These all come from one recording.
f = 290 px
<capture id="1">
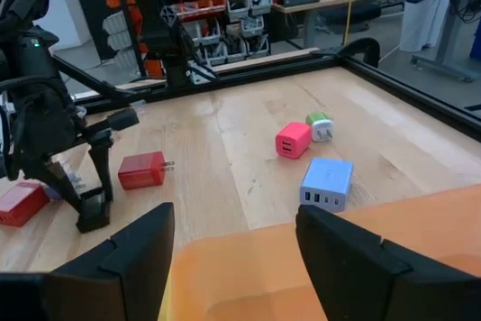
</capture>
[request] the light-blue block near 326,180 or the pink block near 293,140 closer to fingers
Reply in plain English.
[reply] Considering the light-blue block near 326,180 and the pink block near 293,140, the one nearest the gripper tips turns out to be the light-blue block.
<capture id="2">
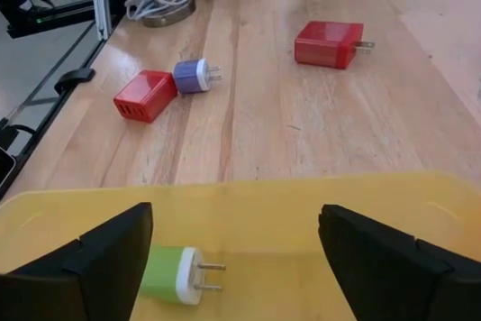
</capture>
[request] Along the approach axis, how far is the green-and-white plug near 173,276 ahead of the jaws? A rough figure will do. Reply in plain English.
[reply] The forward distance from the fingertips along the approach axis to the green-and-white plug near 173,276 is 3 cm.
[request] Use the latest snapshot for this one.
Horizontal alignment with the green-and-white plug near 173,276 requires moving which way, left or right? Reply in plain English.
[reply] The green-and-white plug near 173,276 lies to the gripper's left.
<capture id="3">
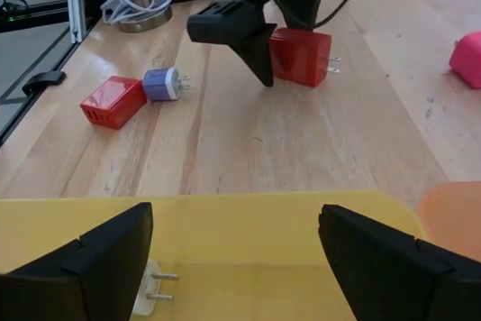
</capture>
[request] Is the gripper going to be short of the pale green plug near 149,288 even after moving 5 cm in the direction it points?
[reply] No.
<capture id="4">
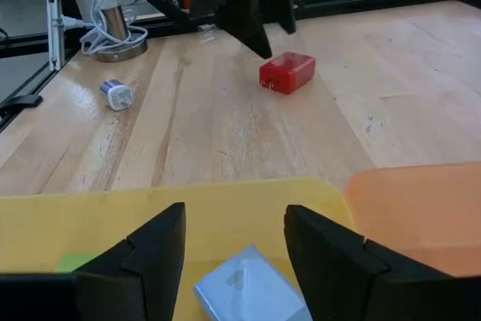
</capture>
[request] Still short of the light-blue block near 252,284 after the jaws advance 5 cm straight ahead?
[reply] No.
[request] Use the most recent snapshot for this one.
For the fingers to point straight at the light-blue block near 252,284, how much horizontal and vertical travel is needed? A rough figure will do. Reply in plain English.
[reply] Lining up the fingers on the light-blue block near 252,284 means moving them 1 cm to the right and 6 cm down.
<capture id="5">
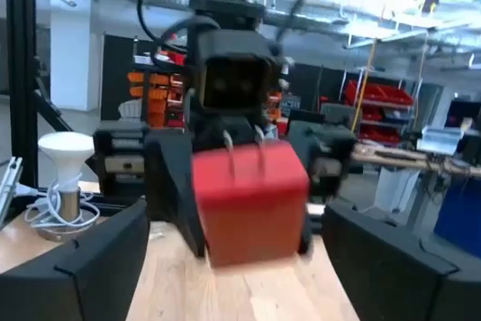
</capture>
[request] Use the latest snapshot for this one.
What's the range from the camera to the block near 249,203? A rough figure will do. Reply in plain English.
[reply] The distance from the camera to the block near 249,203 is 11 cm.
